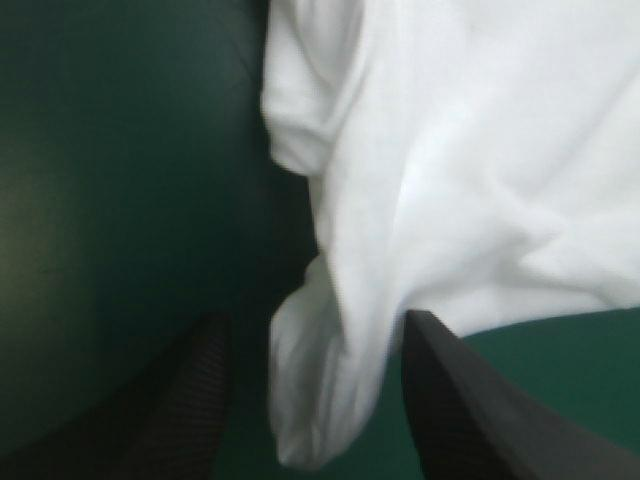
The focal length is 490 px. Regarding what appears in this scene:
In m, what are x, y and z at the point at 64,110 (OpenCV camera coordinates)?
(-0.062, -0.026, 0.123)

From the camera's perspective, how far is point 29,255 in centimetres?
12.5

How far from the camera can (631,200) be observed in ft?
0.49

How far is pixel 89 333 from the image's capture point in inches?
5.09

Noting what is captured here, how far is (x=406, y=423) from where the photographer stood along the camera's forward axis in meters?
0.15

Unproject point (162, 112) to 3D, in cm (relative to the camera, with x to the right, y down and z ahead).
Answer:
(-3.9, -2.6, 12.7)

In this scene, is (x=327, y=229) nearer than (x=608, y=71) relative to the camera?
Yes

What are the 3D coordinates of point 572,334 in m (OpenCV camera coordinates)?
(0.081, 0.038, 0.157)

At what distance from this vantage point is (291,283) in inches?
5.39

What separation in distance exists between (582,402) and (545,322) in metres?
0.03

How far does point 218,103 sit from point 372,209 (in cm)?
5.3

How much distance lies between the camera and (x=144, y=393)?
0.08 metres

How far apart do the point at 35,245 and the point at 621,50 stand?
0.17 m

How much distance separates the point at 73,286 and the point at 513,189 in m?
0.12

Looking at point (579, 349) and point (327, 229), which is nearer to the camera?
point (327, 229)

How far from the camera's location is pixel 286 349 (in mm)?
121

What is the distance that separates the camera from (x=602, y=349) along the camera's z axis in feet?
0.52

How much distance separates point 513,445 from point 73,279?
108mm

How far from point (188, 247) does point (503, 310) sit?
0.09m

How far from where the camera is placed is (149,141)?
0.13 meters
